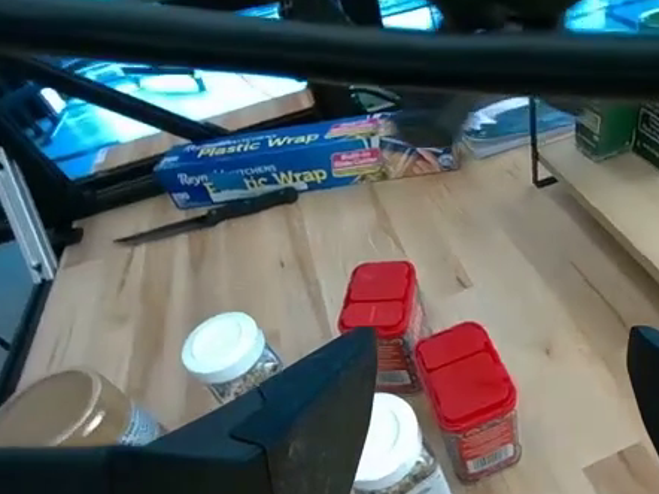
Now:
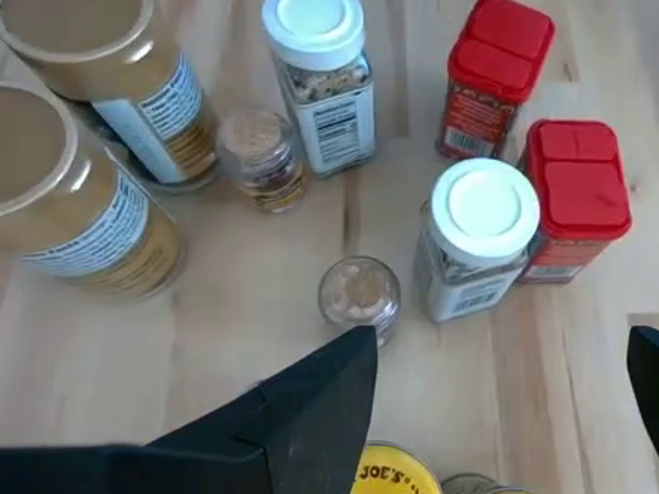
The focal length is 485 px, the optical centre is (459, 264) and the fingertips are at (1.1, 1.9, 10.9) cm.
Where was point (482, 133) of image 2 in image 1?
[391, 366]
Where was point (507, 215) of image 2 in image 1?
[390, 434]
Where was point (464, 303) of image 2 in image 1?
out of view
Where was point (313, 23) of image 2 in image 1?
[220, 347]
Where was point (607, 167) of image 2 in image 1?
[482, 356]
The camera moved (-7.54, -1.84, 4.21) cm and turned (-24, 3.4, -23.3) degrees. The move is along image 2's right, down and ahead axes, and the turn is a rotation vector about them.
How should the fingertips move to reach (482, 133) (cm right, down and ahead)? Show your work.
In image 1: (391, 366)
Lens distortion: small
With the camera's turn undone = (391, 366) rotated by (24, -3.4, 23.3) degrees = (367, 123)
Parallax in x = 367 - 482 = -115 px
Pixels from centre = 367 - 459 = -92 px
Depth = (focal length · move right - pixels from centre · move ahead) / parallax = (485 · (-7.54) - (-92) · 4.21) / (-115) = (-3656.9 - (-387.32)) / (-115) = -3269.58 / (-115) = 28.4 cm
Right of the camera = (x - centre x) · depth / focal length = (482 - 459) · 28.4 / 485 = 1.3 cm
Down from the camera = (y - centre y) · depth / focal length = (133 - 264) · 28.4 / 485 = -7.7 cm
From the fingertips = (right, down, depth) - fingertips = (1.3, -7.7, 28.4) - (1.1, 1.9, 10.9) = (0.2, -9.6, 17.5) cm
Is that point where the fingertips would close? no
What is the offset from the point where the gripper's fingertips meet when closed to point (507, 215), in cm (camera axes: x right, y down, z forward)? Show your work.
In image 1: (390, 434)
Lens distortion: small
With the camera's turn undone = (390, 434) rotated by (24, -3.4, 23.3) degrees = (345, 185)
Parallax in x = 345 - 507 = -162 px
Pixels from centre = 345 - 459 = -114 px
Depth = (focal length · move right - pixels from centre · move ahead) / parallax = (485 · (-7.54) - (-114) · 4.21) / (-162) = (-3656.9 - (-479.94)) / (-162) = -3176.96 / (-162) = 19.6 cm
Right of the camera = (x - centre x) · depth / focal length = (507 - 459) · 19.6 / 485 = 1.9 cm
Down from the camera = (y - centre y) · depth / focal length = (215 - 264) · 19.6 / 485 = -2.0 cm
From the fingertips = (right, down, depth) - fingertips = (1.9, -2.0, 19.6) - (1.1, 1.9, 10.9) = (0.8, -3.9, 8.7) cm
Is that point where the fingertips would close? no
